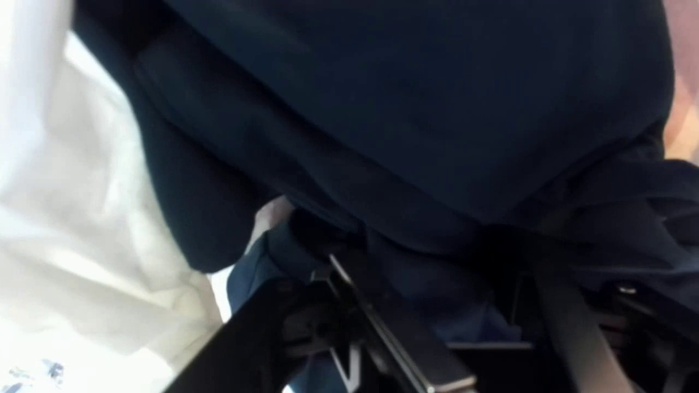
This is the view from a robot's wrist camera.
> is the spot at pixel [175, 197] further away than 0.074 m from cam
yes
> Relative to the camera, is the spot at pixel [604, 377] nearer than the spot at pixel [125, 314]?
yes
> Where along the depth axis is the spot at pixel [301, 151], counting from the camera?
0.119 m
